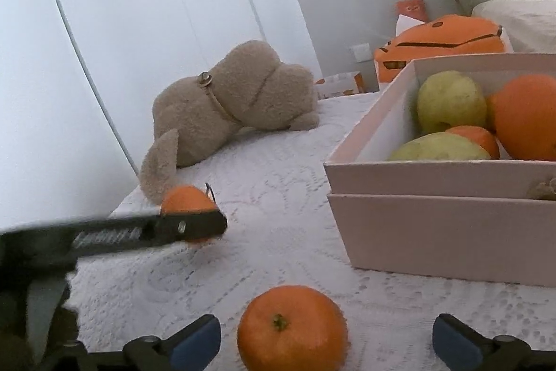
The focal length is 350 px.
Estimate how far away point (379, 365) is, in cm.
14.7
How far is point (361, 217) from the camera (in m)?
0.169
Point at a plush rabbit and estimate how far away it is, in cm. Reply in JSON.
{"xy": [236, 105], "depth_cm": 38.2}
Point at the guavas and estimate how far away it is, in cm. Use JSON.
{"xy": [450, 102], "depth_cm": 23.9}
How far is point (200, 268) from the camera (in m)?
0.244
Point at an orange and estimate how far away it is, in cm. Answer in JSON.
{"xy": [292, 338], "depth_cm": 12.6}
